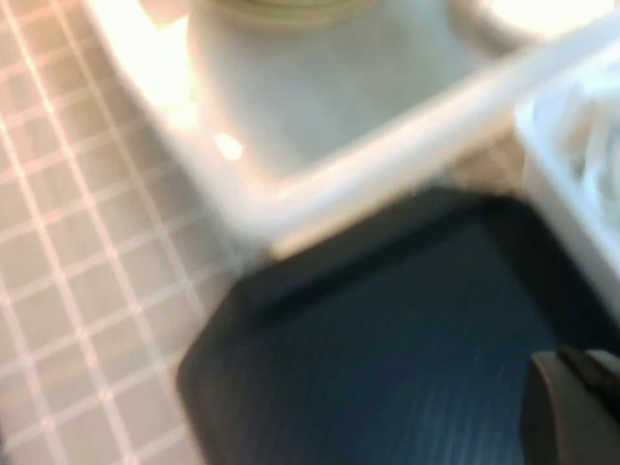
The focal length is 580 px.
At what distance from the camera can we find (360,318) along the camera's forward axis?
0.432 meters

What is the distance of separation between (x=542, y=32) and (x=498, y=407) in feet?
1.021

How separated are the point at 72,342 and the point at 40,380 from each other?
3.2cm

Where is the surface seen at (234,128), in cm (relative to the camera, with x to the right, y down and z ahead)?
(-6.3, -8.7, 49.9)

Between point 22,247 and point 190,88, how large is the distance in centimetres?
20.9

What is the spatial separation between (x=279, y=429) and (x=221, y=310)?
0.091 m

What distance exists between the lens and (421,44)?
531 millimetres

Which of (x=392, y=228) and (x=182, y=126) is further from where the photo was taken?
(x=392, y=228)

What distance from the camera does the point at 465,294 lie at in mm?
438

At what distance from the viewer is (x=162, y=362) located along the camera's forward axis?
16.74 inches

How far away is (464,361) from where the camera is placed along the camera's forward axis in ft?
1.373

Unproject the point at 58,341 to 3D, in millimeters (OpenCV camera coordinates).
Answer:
(-178, 77, 432)

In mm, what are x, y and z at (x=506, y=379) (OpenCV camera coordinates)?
(142, 106, 413)

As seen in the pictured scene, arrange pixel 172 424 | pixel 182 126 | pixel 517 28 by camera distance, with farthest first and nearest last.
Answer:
1. pixel 517 28
2. pixel 172 424
3. pixel 182 126

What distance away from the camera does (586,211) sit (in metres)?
0.366

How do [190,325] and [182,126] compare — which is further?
[190,325]

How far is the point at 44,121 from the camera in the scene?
504 millimetres

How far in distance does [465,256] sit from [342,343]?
118 millimetres

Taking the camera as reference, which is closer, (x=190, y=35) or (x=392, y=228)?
(x=392, y=228)

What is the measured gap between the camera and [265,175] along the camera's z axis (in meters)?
0.481

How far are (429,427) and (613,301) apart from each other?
0.162 m

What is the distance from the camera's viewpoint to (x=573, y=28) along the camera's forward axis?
14.18 inches

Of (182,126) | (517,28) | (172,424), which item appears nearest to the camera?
(182,126)
